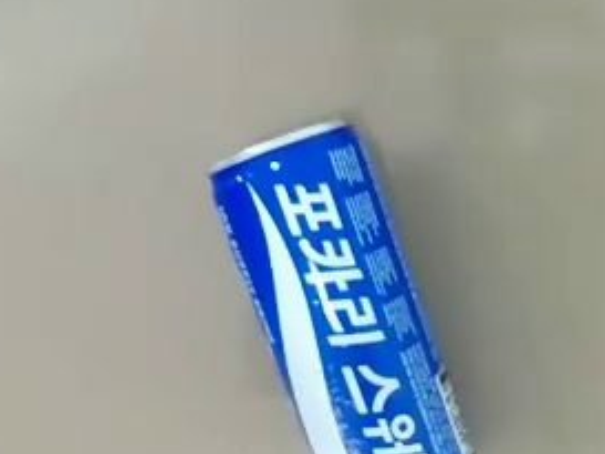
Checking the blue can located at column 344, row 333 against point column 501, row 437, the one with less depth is the blue can located at column 344, row 333.
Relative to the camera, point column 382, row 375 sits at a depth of 9.4 inches.
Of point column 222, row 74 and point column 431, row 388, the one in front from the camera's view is point column 431, row 388.
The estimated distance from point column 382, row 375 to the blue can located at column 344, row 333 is 0.7 inches.
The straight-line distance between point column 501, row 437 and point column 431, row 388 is 2.3 inches.
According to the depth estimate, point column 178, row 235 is 12.0 inches from the camera.
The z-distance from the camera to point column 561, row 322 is 10.7 inches.
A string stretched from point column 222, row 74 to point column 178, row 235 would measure 2.5 inches.
